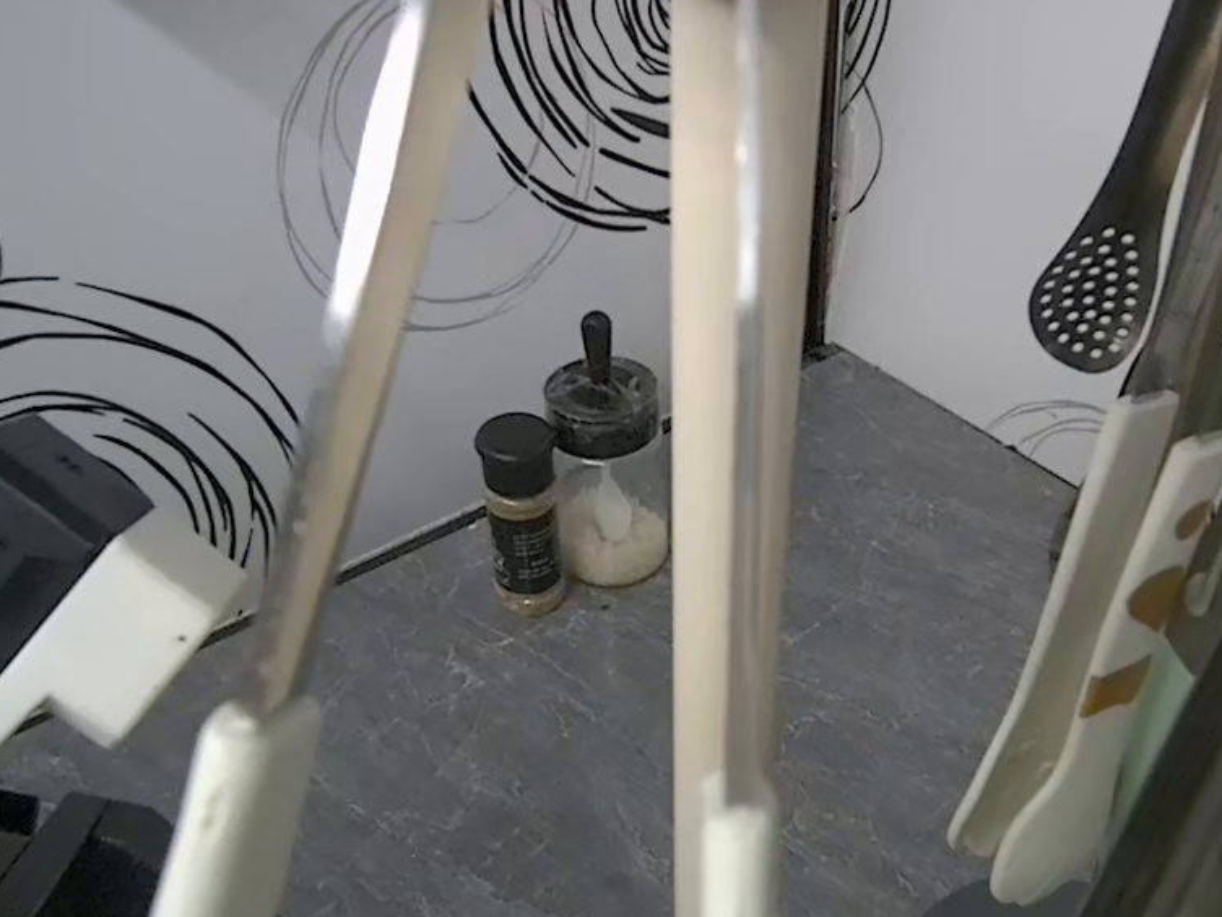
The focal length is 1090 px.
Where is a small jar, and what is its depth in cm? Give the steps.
Position in the image: (519, 444)
Opposite edges: (510, 413), (531, 616)
Size in pixels = sqrt((531 - 510)**2 + (616 - 413)**2) = 204 px
Physical size ~ 11.0 cm
Distance from the camera = focal length * physical size / size in pixels = 1090 * 11.0 / 204 = 58.8 cm
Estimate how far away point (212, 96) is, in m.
0.548
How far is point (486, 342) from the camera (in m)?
0.714
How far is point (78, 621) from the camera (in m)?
0.174
